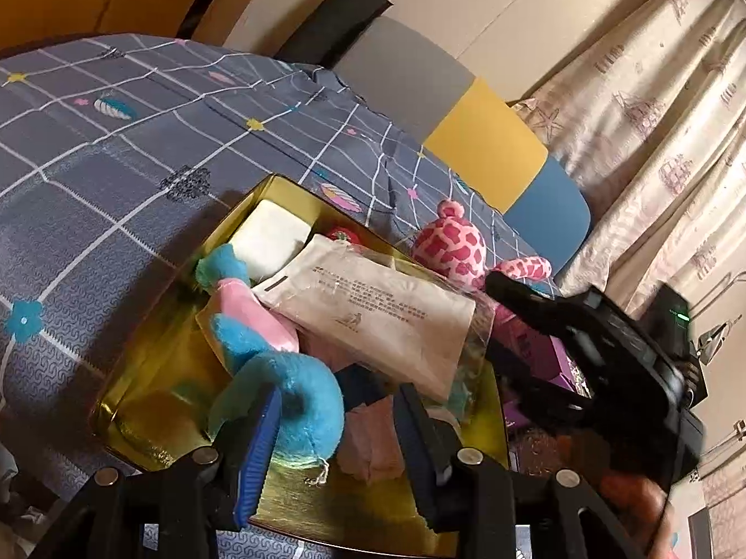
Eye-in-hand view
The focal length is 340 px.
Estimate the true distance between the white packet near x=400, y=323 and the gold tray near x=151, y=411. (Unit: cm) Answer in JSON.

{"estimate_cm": 17.3}

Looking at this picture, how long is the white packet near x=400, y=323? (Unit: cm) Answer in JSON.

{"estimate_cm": 14.4}

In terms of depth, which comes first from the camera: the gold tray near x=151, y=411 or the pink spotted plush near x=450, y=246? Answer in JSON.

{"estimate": "gold tray"}

